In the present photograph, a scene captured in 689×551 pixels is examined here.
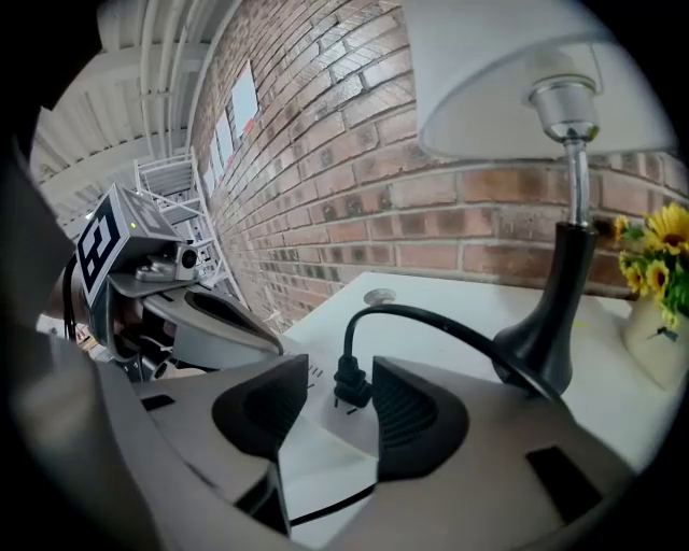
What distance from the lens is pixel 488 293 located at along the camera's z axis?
0.209 metres

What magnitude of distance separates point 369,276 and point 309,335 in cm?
20.1

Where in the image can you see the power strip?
[318,428]

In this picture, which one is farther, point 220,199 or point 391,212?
point 220,199

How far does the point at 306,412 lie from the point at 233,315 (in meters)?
0.112

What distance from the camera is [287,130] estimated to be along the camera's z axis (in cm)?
35.6

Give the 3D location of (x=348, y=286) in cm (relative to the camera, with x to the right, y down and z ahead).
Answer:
(1.1, 3.0, 34.9)

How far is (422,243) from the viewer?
0.286 m

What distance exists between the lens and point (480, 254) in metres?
0.225

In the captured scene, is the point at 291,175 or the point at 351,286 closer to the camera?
the point at 351,286

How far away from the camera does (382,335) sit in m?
0.198

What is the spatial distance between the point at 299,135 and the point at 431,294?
0.482 metres

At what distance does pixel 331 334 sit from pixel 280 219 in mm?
476

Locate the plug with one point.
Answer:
(351, 383)

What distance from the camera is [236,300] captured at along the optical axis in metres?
0.154

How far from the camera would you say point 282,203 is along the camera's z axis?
19.80 inches

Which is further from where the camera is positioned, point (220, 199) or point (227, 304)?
point (220, 199)

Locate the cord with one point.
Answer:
[441,321]

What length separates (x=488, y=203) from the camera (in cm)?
18.9

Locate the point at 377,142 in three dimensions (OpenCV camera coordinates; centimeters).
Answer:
(6.4, -24.3, 25.1)
